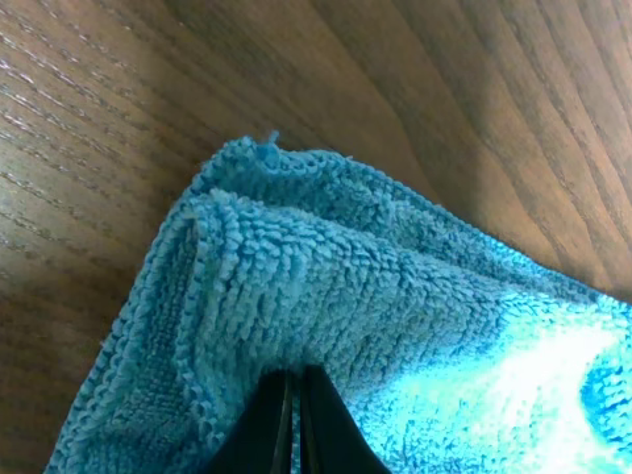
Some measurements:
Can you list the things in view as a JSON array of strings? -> ["blue cloth", "wood-grain surface", "dark gripper fingers"]
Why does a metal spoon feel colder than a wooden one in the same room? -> Metal conducts heat away from your hand faster than wood does, so it feels colder.
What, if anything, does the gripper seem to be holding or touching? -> The dark gripper tips are right over the folded blue cloth and seem to be touching it, though a firm grip isn't clear.
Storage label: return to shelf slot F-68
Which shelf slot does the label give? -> The label gives shelf slot F-68.
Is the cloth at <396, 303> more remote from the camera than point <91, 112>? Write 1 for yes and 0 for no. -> 1
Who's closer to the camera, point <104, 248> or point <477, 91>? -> point <104, 248>
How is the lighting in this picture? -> Uneven, with an overexposed bright patch at the lower right.
